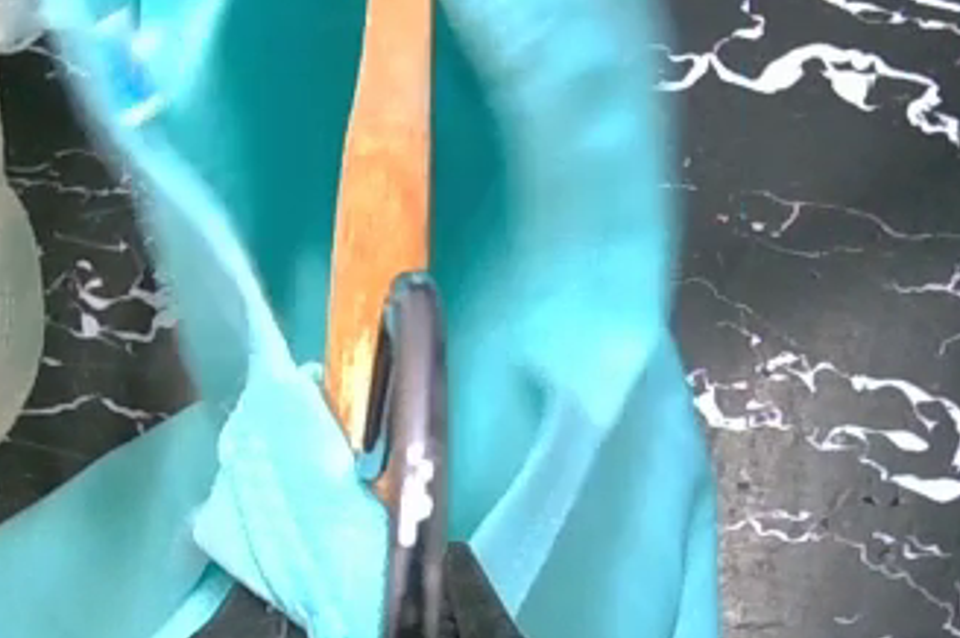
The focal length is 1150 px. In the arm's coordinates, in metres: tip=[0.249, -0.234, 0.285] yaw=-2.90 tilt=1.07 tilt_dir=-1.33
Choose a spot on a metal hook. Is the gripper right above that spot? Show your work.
Metal hook: at (402, 449)
Going straight down, the gripper lands at: (377, 566)
Offset right in the picture ~ 0.003 m
Offset up in the picture ~ 0.009 m
Picture right, in the arm's axes = (cos(yaw), sin(yaw)) = (cos(-2.90), sin(-2.90)) = (-0.971, -0.239)
Picture up, in the arm's axes = (-sin(yaw), cos(yaw)) = (0.239, -0.971)
Move = offset right * picture right + offset up * picture up = 0.003 * (-0.971, -0.239) + 0.009 * (0.239, -0.971) = (-0.001, -0.009) m
Goal = tip + move = (0.249, -0.234) + (-0.001, -0.009) = (0.248, -0.243) m
Length of the move = sqrt((-0.001)**2 + (-0.009)**2) = 0.009 m
Lined up (within 0.02 m)? 0.009 < 0.02, so yes
